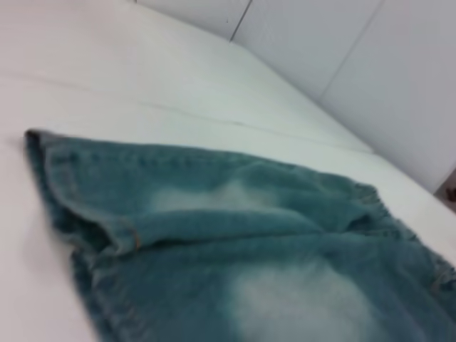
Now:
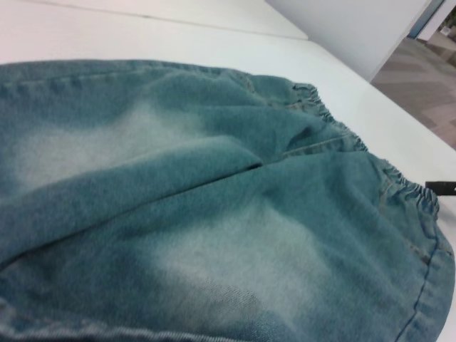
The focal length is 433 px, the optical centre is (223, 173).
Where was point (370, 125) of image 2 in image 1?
[430, 228]
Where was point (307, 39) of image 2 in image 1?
[372, 153]
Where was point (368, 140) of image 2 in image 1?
[426, 238]
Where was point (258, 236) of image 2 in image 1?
[318, 286]
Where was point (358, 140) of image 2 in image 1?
[414, 235]
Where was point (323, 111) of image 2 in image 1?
[383, 208]
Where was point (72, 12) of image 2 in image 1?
[186, 117]
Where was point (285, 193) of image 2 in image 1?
[343, 260]
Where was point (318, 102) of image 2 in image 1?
[378, 200]
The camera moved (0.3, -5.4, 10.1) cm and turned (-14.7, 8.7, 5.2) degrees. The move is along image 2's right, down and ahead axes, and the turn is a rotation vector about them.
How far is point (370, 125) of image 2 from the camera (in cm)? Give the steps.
Match in image 1: (430, 228)
Lens distortion: small
Corrected for the turn = (430, 228) rotated by (14.7, -8.7, -5.2) degrees = (354, 101)
Disparity in y = 101 - 125 = -24 px
Pixels from centre = 101 - 173 = -72 px
Depth = (focal length * move down - pixels from centre * move ahead) / disparity = (433 * (-5.4) - (-72) * 10.1) / (-24) = (-2338.2 - (-727.2)) / (-24) = -1611 / (-24) = 67.1 cm
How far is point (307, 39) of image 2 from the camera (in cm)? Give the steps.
Match in image 1: (372, 153)
Lens distortion: small
Corrected for the turn = (372, 153) rotated by (14.7, -8.7, -5.2) degrees = (299, 30)
Disparity in y = 30 - 39 = -9 px, too small to triangulate
Depth by eye ~ 91.4 cm
